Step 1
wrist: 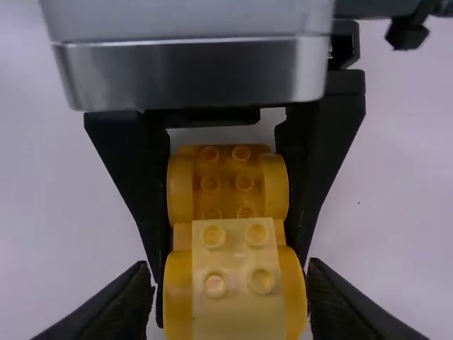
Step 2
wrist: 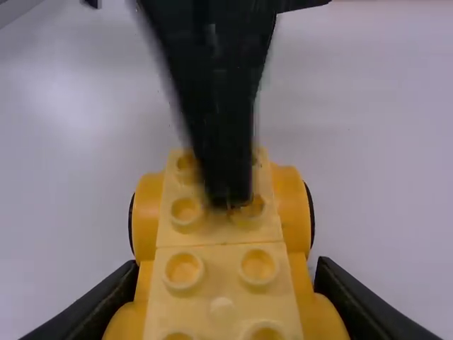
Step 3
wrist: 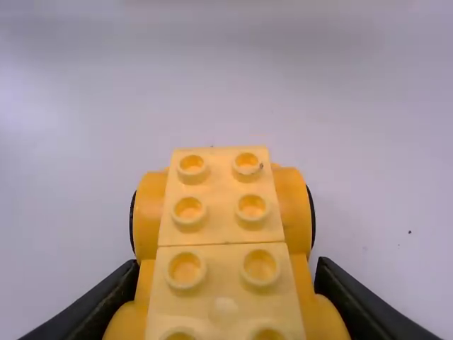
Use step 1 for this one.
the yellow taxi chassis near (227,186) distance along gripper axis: 1.6 in
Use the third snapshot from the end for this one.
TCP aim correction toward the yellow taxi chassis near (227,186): left 0.0 in; up 0.5 in
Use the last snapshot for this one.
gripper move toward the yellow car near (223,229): left 0.1 in; up 1.2 in; back 0.6 in
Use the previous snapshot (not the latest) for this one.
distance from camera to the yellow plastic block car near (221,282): 2.5 in
